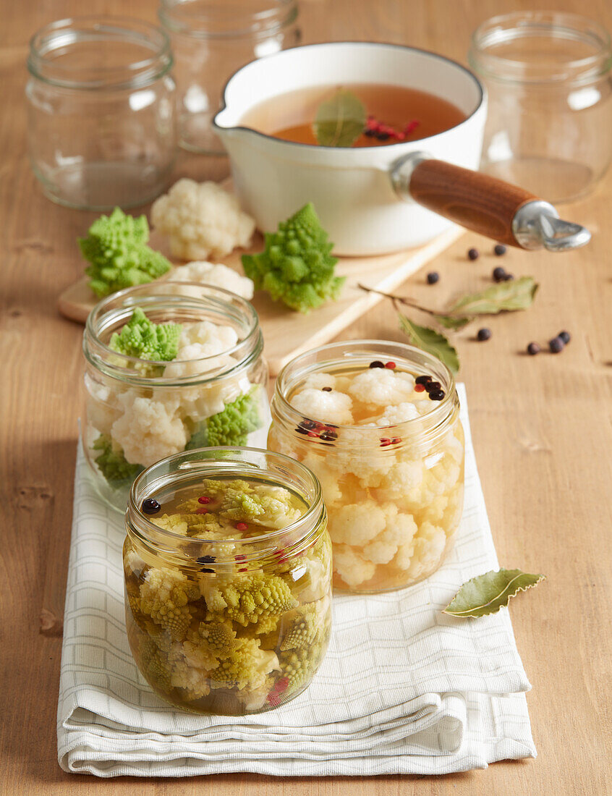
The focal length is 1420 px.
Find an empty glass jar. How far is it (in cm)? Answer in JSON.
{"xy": [100, 112], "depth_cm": 94.2}
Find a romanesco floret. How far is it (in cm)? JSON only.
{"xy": [296, 263], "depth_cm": 81.6}
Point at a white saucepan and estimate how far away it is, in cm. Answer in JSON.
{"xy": [388, 172], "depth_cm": 83.8}
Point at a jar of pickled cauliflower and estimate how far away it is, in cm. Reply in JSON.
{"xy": [226, 579], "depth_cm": 56.4}
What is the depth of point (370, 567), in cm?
63.3
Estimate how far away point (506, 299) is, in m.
0.86
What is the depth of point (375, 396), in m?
0.64
